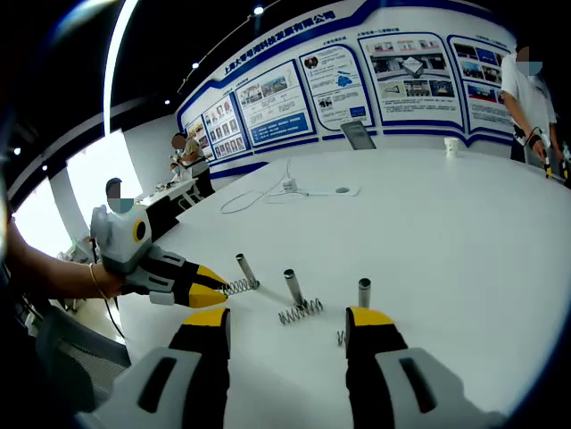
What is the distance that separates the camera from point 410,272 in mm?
201

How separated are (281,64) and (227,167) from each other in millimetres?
2298

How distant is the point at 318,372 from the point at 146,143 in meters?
5.087

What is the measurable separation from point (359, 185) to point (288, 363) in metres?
0.468

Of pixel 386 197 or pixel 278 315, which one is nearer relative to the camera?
pixel 278 315

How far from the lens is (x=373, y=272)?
0.227 meters

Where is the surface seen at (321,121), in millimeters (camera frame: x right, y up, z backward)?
(405, 1231, -2058)

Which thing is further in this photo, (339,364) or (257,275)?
(257,275)

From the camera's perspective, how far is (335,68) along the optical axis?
1.549 meters

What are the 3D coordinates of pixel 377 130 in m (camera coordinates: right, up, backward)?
(0.989, 1.010, -1.740)

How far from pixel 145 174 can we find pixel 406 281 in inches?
194.37

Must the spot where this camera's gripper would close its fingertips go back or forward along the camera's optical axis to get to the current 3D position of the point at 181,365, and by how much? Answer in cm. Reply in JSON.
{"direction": "back", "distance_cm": 7.9}

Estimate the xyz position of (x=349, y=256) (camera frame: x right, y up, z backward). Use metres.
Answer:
(0.090, -0.054, -0.267)

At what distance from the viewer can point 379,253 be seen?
0.829ft

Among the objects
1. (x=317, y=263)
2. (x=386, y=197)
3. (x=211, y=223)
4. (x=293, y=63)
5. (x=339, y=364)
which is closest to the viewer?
(x=339, y=364)

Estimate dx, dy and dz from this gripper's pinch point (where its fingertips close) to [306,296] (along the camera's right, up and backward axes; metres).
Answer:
(0.019, -0.034, -0.100)

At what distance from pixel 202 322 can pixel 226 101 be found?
11.410 ft

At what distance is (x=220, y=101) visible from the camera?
2.695 m

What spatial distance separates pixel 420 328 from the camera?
13.3cm

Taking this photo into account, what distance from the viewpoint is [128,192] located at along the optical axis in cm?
309.8

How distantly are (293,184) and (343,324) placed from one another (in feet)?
1.491

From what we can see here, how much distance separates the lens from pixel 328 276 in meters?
0.246

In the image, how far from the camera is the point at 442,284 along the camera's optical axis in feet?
0.533

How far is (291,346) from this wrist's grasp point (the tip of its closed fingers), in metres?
0.083

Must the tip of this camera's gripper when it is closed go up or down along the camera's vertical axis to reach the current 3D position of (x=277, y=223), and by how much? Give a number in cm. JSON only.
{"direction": "up", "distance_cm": 5.5}

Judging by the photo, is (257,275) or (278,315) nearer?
(278,315)

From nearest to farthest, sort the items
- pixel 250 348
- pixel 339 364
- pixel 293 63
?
1. pixel 339 364
2. pixel 250 348
3. pixel 293 63
